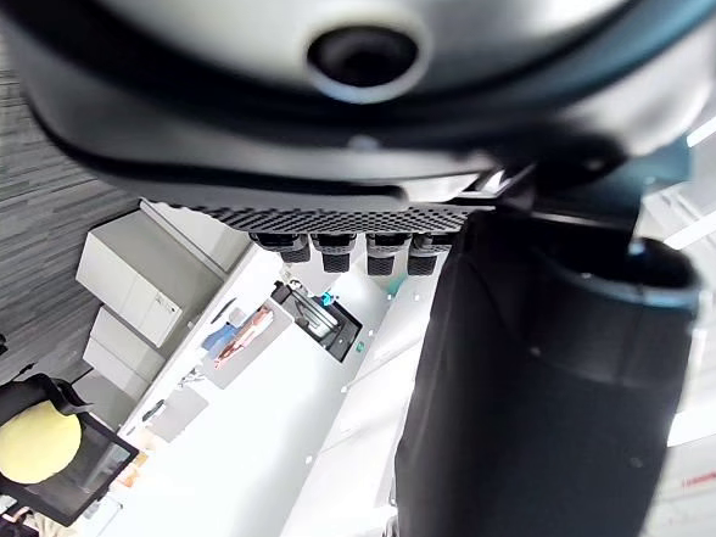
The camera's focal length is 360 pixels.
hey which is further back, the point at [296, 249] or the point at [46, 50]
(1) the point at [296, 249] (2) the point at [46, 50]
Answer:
(1) the point at [296, 249]
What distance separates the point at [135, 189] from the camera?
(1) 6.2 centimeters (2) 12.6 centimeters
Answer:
(1) 6.2 centimeters
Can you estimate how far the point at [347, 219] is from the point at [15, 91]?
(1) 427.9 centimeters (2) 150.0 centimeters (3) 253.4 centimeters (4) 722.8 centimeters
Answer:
(2) 150.0 centimeters
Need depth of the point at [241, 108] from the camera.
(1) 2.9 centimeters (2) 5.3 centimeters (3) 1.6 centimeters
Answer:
(2) 5.3 centimeters
